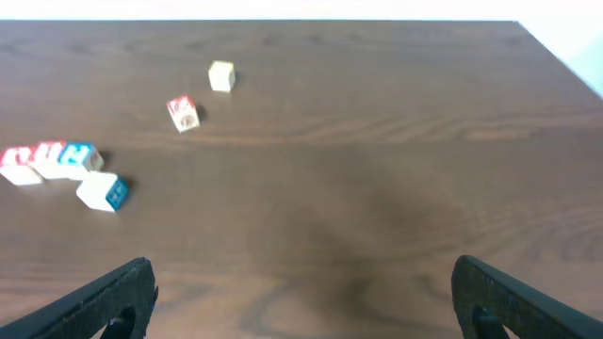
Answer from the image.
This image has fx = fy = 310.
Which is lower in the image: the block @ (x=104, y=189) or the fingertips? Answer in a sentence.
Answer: The fingertips are lower in the image.
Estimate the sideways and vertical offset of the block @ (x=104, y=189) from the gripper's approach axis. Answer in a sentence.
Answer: Move 20.4 cm to the left and 8.0 cm down.
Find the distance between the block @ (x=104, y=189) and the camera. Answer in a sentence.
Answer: The depth is 31.6 cm.
